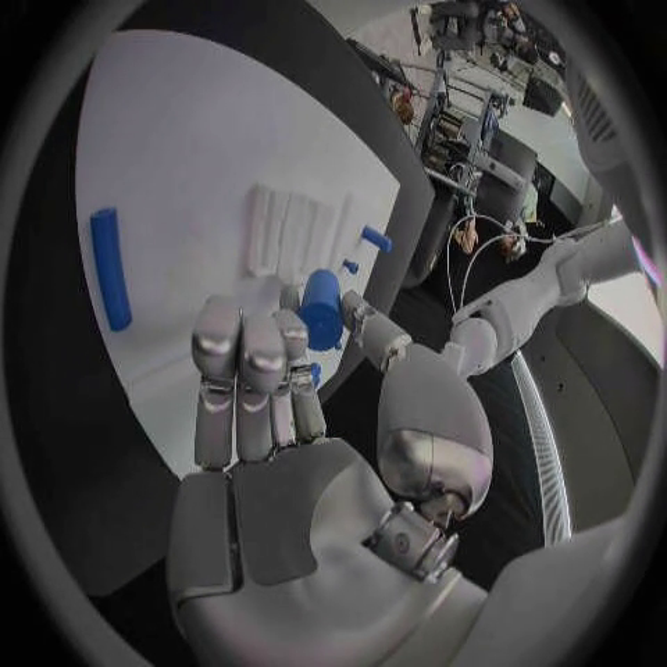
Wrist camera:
[request] How far is point column 389, row 234 from where the picture was taken (centimeters)? A rough figure will do. Answer in a sentence.
[reply] That's 34 centimetres.
[request] How far away from the viewer does point column 468, row 341 sit (centimeters)? A rough figure will do. Answer in a sentence.
[reply] It's 28 centimetres away.
[request] Is point column 171, row 232 more remote from the camera than point column 341, row 374? Write 1 for yes and 0 for no.
[reply] 0
[request] Distance of point column 288, row 223 from the lens (centimeters)? A rough figure will do. Tell me briefly.
[reply] Approximately 15 centimetres.
[request] Can you tell how far point column 353, row 177 is from the camera (centimeters)? A rough figure will do. Answer in a sentence.
[reply] The depth is 18 centimetres.
